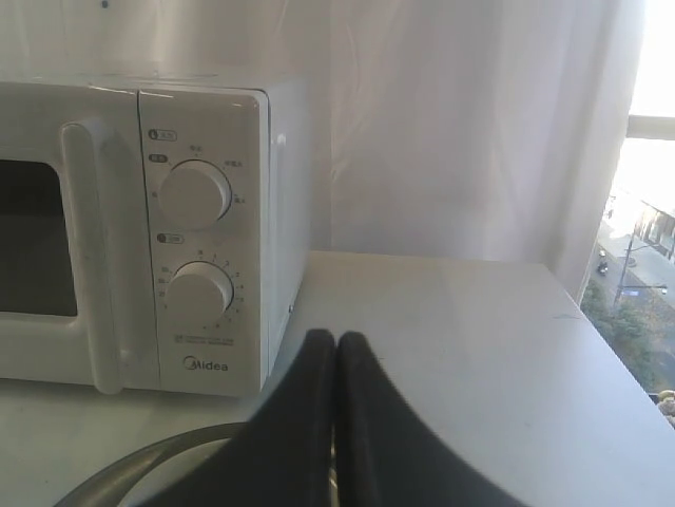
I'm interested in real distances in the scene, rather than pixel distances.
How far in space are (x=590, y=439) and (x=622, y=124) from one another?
1.221ft

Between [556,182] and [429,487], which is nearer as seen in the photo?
[429,487]

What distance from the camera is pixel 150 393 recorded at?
39.8 cm

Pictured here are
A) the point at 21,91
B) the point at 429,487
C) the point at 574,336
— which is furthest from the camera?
the point at 574,336

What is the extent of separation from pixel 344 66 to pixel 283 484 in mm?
586

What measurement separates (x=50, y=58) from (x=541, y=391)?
0.65 metres

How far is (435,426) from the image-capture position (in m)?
0.36

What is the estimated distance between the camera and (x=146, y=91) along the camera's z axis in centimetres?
29.5

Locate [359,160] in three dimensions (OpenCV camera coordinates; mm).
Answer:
(28, -87, 644)

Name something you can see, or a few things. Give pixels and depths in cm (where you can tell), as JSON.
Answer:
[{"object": "knob panel", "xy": [201, 226], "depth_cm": 31.9}, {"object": "bright window", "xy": [643, 211]}]

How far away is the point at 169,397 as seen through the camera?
394mm

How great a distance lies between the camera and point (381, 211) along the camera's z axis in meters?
0.67

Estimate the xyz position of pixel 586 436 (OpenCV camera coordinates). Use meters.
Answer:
(0.171, 0.140, 0.357)

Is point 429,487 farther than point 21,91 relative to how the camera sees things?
No

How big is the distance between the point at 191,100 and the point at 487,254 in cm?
48.0

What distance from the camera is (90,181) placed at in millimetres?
309

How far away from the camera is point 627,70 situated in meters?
0.56

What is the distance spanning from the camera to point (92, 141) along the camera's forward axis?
0.976 ft
